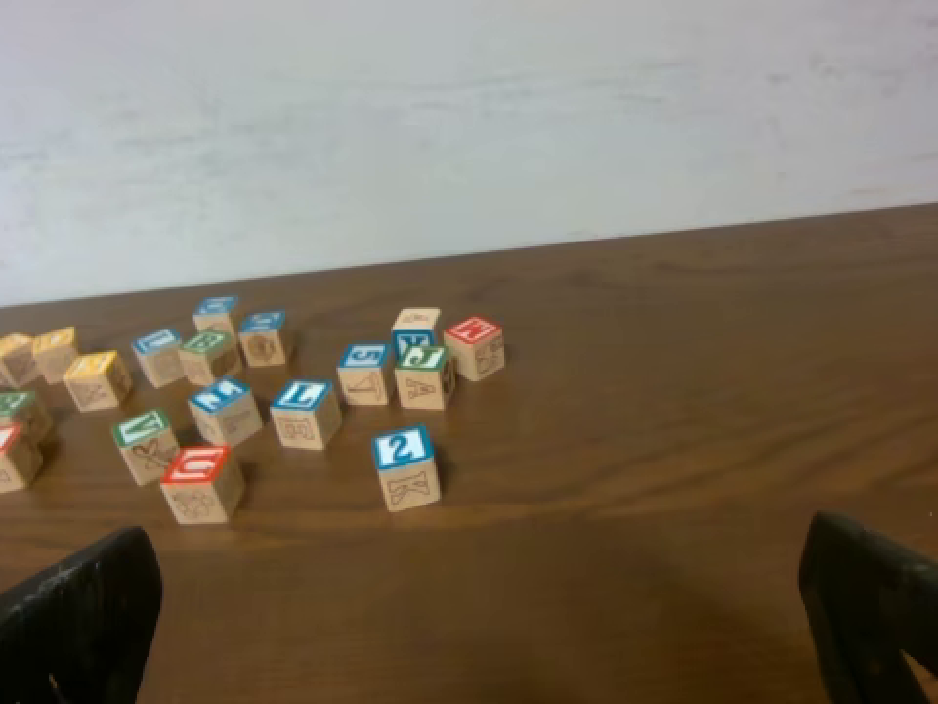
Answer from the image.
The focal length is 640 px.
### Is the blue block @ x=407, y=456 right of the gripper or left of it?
For the blue block @ x=407, y=456, it's left.

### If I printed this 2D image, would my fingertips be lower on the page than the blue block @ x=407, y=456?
Yes.

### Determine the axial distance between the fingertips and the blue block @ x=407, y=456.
Looks like 20 cm.

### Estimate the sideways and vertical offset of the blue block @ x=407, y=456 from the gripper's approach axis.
Move 3 cm to the left and 12 cm down.

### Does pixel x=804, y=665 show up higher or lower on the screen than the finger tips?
In the frame, pixel x=804, y=665 appears lower than the finger tips.

